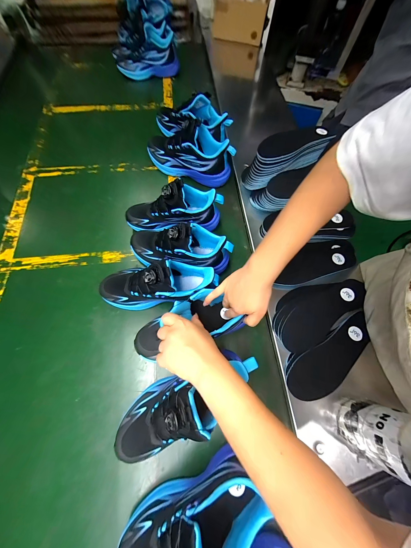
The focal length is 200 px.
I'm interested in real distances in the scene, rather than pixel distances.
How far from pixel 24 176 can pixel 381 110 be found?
2.771ft

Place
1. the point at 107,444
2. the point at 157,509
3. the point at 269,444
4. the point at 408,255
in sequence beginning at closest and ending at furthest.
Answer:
the point at 269,444
the point at 408,255
the point at 157,509
the point at 107,444

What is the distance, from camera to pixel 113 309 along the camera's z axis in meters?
0.44

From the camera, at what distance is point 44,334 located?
1.352ft

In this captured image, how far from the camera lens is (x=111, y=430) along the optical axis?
35.5cm

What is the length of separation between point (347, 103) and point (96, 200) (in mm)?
903

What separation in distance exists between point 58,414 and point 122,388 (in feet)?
0.41

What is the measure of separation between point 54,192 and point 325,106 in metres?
1.29

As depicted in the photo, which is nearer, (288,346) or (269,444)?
(269,444)

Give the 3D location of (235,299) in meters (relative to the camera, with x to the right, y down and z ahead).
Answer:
(0.049, 0.041, 0.326)

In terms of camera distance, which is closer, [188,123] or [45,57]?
[188,123]

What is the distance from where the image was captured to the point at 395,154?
0.623ft

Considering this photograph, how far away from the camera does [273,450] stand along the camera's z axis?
0.18m

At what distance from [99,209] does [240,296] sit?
0.47m

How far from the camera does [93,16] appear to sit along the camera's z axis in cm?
106.7

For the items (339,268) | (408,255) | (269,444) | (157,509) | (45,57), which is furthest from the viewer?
(45,57)

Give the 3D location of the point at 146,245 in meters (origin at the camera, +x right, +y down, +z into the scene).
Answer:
(-0.132, -0.063, 0.447)

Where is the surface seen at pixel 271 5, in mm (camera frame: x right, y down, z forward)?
(301, -1233, 913)

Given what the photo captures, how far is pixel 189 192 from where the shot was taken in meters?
0.47

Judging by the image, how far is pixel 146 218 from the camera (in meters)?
0.47

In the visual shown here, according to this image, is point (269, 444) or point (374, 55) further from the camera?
point (374, 55)

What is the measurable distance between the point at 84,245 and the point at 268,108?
3.993 feet

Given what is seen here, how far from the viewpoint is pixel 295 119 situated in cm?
112.0
